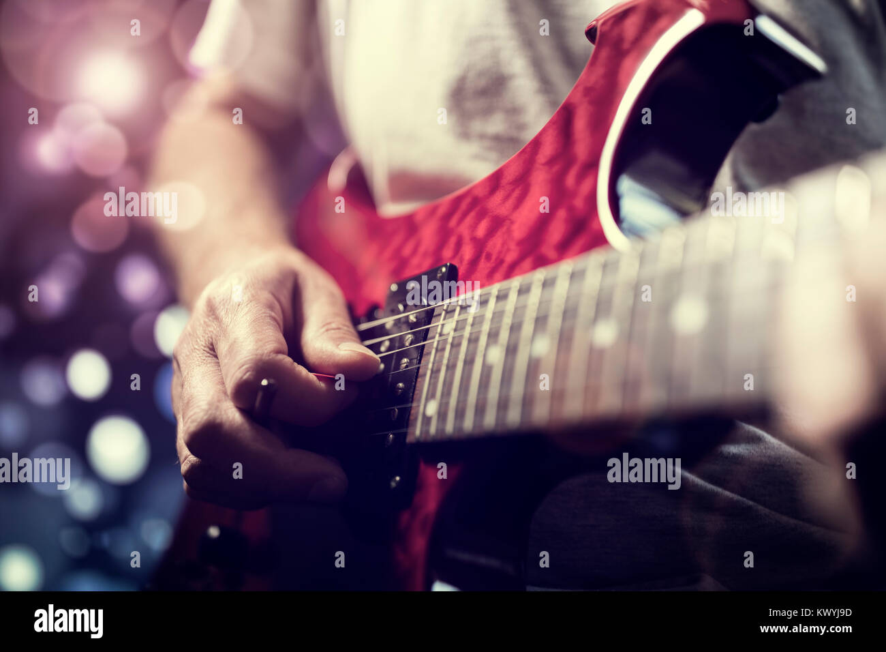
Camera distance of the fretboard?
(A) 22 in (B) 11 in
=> (B)
